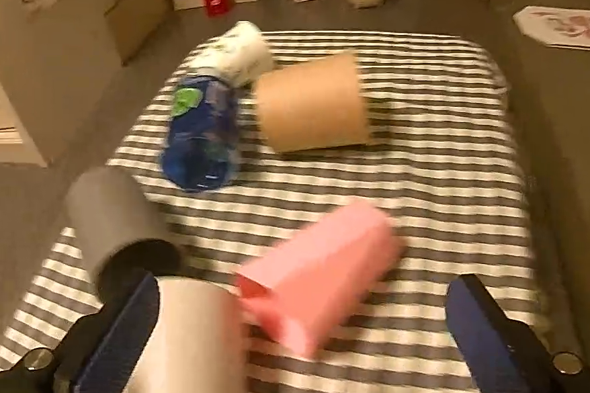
I'm trying to figure out if the brown paper cup located at (313, 103) or the dark grey cylindrical cup located at (123, 234) is closer to the camera. Which?
Answer:
dark grey cylindrical cup
How wide does the hand have to open to take the brown paper cup located at (313, 103)? (Unit: centimetres) Number only.
Answer:
8.9
What's the distance to the blue plastic bottle from the camera position? (Unit: centimetres) Number only.
Answer:
33.3
